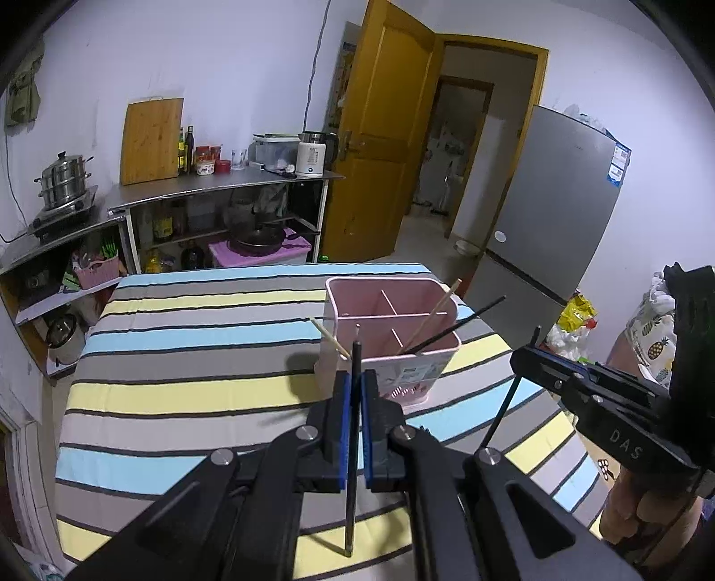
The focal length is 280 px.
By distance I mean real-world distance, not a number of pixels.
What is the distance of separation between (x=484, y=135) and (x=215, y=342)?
3.199 metres

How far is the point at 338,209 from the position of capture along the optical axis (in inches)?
65.63

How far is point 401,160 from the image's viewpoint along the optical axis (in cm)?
177.6

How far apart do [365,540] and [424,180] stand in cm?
396.6

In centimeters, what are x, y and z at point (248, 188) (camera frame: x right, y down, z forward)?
(-62.8, -71.0, 145.3)

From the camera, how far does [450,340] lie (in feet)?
1.034

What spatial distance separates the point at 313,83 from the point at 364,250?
131.2cm

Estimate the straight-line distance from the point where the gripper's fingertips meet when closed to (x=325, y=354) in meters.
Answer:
0.185

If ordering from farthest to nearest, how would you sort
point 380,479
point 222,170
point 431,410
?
1. point 222,170
2. point 431,410
3. point 380,479

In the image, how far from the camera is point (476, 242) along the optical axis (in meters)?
2.876

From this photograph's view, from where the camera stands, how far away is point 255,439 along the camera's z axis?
0.269 m

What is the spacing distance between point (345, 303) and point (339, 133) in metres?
1.428

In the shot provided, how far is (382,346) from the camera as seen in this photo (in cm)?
31.6

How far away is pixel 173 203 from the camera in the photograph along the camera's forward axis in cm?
113.1

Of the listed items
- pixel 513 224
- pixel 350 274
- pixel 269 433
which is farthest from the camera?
pixel 513 224

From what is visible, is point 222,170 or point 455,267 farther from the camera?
point 455,267

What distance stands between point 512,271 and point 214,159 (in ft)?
5.277

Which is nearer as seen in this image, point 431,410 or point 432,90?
point 431,410

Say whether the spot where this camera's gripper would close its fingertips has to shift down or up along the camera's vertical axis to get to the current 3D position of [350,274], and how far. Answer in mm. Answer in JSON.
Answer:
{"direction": "up", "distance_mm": 107}

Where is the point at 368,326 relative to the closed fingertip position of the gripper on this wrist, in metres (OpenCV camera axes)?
(0.016, -0.014, 0.164)

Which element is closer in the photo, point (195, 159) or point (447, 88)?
point (195, 159)

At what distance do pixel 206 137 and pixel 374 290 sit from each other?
145.7 centimetres

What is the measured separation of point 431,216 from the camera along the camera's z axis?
3736 millimetres

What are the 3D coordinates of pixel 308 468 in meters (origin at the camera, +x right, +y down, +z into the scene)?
(-0.013, 0.047, 0.069)

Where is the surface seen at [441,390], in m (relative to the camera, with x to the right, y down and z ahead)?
(0.128, 0.122, 0.375)

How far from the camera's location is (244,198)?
1457 millimetres

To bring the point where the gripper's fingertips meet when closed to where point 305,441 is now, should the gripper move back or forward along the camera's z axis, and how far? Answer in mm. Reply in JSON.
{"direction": "back", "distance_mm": 54}
